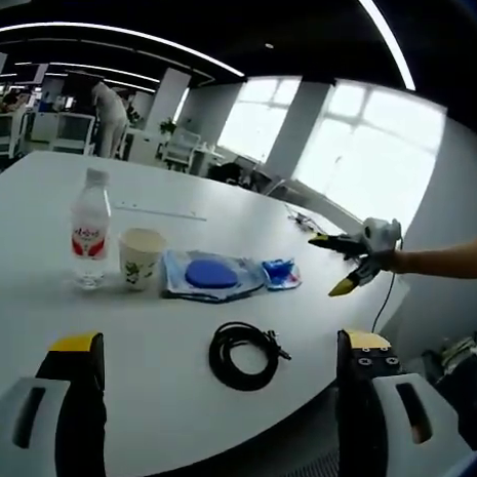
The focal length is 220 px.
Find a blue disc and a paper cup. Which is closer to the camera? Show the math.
Blue disc: at (205, 274), depth ≈ 40.7 cm
Paper cup: at (142, 245), depth ≈ 29.5 cm
Depths: 29.5 < 40.7
Answer: paper cup
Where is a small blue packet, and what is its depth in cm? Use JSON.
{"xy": [282, 272], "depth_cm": 51.6}
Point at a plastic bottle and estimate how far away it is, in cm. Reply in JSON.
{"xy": [91, 209], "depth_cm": 22.8}
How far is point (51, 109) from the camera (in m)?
3.007
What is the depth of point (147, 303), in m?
0.308
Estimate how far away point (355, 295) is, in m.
0.609
